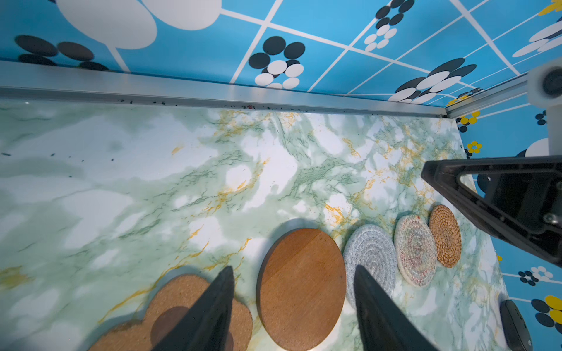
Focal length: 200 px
Input: Less than 30 cm from the camera: is that where the surface at (159, 203) is?
(A) No
(B) Yes
Output: (B) Yes
Input: Checking: how far is the surface at (401, 111) from my camera right now?
(A) 22.2 cm
(B) 160.7 cm
(C) 42.9 cm
(D) 83.0 cm
Output: (C) 42.9 cm
Input: Kindly provide the distance between the surface at (413, 32) and the surface at (347, 290).
(A) 15.0 cm
(B) 64.1 cm
(C) 31.0 cm
(D) 132.7 cm
Output: (C) 31.0 cm
Input: Give me the depth of the surface at (347, 290).
(A) 51.2 cm
(B) 5.5 cm
(C) 24.3 cm
(D) 11.5 cm
Output: (C) 24.3 cm
Input: Tell me: the surface at (479, 46) or the surface at (478, 330), which is nearer the camera?
(A) the surface at (479, 46)
(B) the surface at (478, 330)
Output: (A) the surface at (479, 46)
Input: what is distance of the surface at (429, 146) to the camera
(A) 25.6 cm
(B) 43.7 cm
(C) 74.8 cm
Output: (B) 43.7 cm
Input: Give me the range from the camera to the surface at (413, 32).
(A) 24.3 cm
(B) 11.1 cm
Output: (A) 24.3 cm
